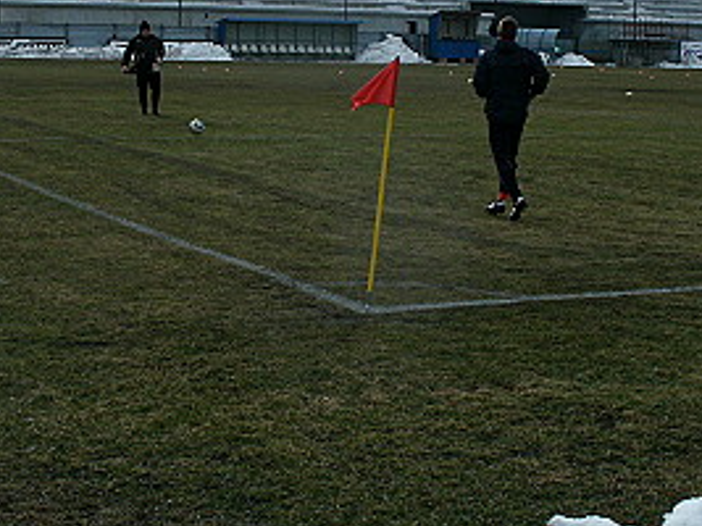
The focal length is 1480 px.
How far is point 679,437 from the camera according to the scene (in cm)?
661

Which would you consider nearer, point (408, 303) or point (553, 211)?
point (408, 303)

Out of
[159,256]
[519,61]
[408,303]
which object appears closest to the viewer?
[408,303]

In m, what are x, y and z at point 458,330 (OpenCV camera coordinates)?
(0.64, 0.40, 8.88)

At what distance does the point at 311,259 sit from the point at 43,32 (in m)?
63.4

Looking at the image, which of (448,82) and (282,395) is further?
(448,82)

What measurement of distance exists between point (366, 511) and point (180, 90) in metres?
32.2

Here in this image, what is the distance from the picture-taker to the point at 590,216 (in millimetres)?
14191

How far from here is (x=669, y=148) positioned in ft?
74.4

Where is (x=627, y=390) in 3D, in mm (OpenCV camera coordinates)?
(1380, 634, 7450)

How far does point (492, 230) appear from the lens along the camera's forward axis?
13.1 m

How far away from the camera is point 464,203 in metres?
15.0

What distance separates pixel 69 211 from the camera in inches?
548

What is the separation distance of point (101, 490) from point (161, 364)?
6.94 ft

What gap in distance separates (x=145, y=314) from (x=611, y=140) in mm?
16087

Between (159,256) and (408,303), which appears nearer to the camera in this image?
(408,303)

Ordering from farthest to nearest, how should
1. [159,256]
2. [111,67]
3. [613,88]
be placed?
[111,67], [613,88], [159,256]

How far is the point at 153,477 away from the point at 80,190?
32.8ft

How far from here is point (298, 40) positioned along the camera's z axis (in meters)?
75.2

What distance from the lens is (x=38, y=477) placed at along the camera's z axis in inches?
234

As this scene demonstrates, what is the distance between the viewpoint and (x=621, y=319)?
9.27m

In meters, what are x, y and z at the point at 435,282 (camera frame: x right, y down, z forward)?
(0.59, 0.14, 10.45)

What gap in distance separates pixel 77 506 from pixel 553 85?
43.8m
